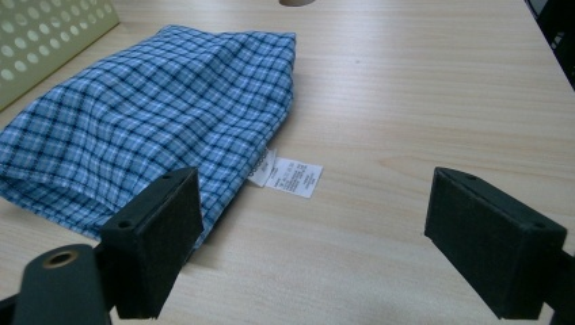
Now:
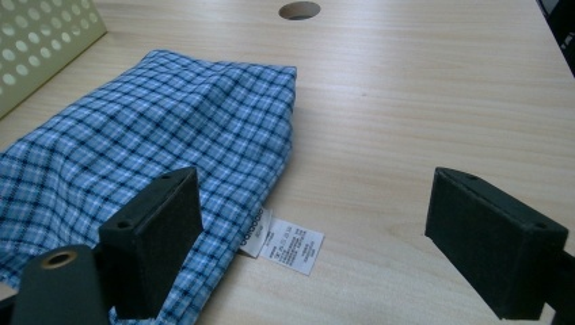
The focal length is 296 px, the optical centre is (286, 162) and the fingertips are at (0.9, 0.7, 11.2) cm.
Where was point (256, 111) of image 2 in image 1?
[261, 68]
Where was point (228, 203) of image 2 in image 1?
[237, 141]
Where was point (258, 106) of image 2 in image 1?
[262, 64]
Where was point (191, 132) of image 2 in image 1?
[204, 85]
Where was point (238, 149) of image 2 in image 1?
[244, 101]
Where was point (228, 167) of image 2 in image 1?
[236, 115]
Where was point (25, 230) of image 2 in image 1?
[58, 166]
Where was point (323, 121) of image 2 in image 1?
[320, 83]
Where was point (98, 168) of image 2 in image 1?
[123, 109]
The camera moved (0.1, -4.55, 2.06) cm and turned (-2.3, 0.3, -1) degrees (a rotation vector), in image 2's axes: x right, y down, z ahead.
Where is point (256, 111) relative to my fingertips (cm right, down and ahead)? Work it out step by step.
Same point in image 1: (261, 68)
Lens distortion: small
Without the rotation = (261, 68) rotated by (2.3, -0.3, 1) degrees = (261, 54)
Disparity in y = 54 - 111 = -57 px
Pixels from centre = 54 - 162 = -108 px
Depth = (focal length · move down - pixels from centre · move ahead) / disparity = (296 · (-4.55) - (-108) · 2.06) / (-57) = (-1346.8 - (-222.48)) / (-57) = -1124.32 / (-57) = 19.7 cm
Right of the camera = (x - centre x) · depth / focal length = (256 - 286) · 19.7 / 296 = -2.0 cm
Down from the camera = (y - centre y) · depth / focal length = (111 - 162) · 19.7 / 296 = -3.4 cm
From the fingertips = (right, down, depth) - fingertips = (-2.0, -3.4, 19.7) - (0.9, 0.7, 11.2) = (-2.9, -4.1, 8.5) cm
Between the fingers? no
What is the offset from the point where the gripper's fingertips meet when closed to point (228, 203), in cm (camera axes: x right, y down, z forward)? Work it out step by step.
Same point in image 1: (237, 141)
Lens distortion: small
Without the rotation = (237, 141) rotated by (2.3, -0.3, 1) degrees = (236, 128)
Disparity in y = 128 - 203 = -75 px
Pixels from centre = 128 - 162 = -34 px
Depth = (focal length · move down - pixels from centre · move ahead) / disparity = (296 · (-4.55) - (-34) · 2.06) / (-75) = (-1346.8 - (-70.04)) / (-75) = -1276.76 / (-75) = 17.0 cm
Right of the camera = (x - centre x) · depth / focal length = (228 - 286) · 17.0 / 296 = -3.3 cm
Down from the camera = (y - centre y) · depth / focal length = (203 - 162) · 17.0 / 296 = 2.4 cm
From the fingertips = (right, down, depth) - fingertips = (-3.3, 2.4, 17.0) - (0.9, 0.7, 11.2) = (-4.2, 1.7, 5.8) cm
Between the fingers? no
